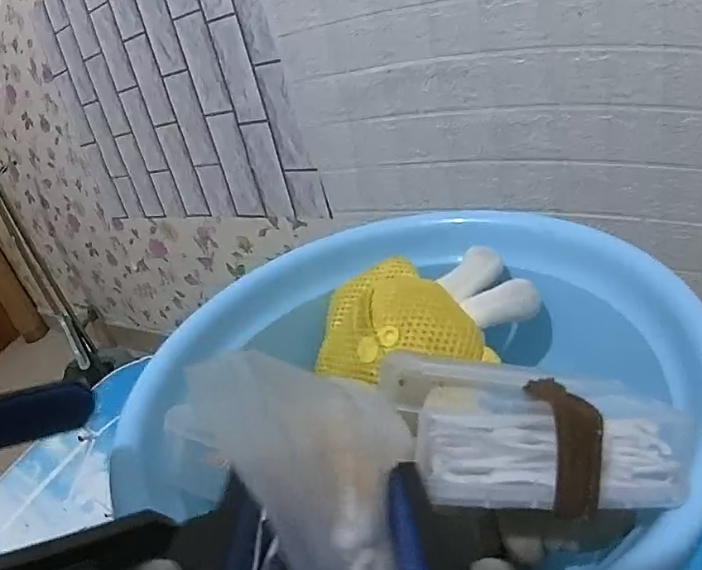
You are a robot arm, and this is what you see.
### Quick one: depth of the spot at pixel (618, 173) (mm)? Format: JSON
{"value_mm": 572}

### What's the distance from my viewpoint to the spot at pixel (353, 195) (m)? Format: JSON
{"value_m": 0.800}

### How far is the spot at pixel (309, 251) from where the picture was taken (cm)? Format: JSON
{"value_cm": 29.6}

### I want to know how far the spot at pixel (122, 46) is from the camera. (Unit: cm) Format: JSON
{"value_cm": 83.4}

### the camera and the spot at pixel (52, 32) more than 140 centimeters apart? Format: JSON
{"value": false}

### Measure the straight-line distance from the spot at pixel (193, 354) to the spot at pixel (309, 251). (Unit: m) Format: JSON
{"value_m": 0.093}

